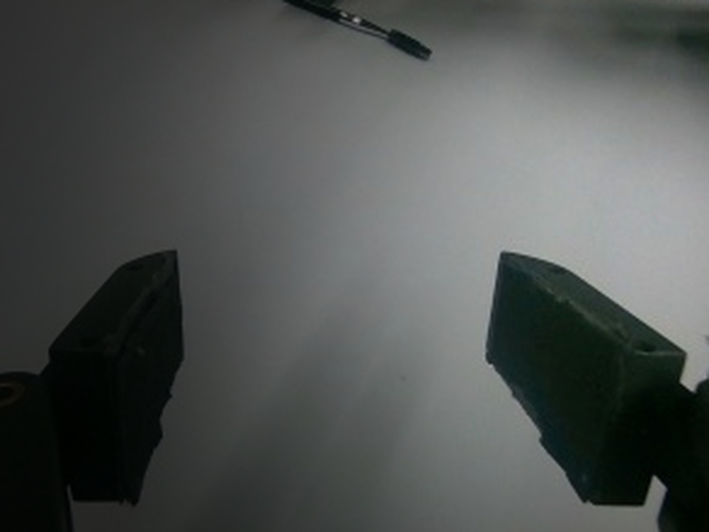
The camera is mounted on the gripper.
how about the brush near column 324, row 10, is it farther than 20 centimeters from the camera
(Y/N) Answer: Y
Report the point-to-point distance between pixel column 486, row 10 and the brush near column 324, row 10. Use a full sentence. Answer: The estimated distance from the brush near column 324, row 10 to pixel column 486, row 10 is 9.9 centimeters.
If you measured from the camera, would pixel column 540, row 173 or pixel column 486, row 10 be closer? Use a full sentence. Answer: From the camera's viewpoint, the closer of pixel column 540, row 173 and pixel column 486, row 10 is pixel column 540, row 173.
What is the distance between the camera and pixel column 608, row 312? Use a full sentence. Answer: The distance from the camera to pixel column 608, row 312 is 8.2 centimeters.
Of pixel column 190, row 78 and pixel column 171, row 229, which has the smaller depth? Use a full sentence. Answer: Of pixel column 190, row 78 and pixel column 171, row 229, nearest the camera position is pixel column 171, row 229.
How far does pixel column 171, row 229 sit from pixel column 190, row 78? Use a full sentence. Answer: The direct distance between pixel column 190, row 78 and pixel column 171, row 229 works out to 9.4 centimeters.
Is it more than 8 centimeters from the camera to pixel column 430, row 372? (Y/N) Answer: Y
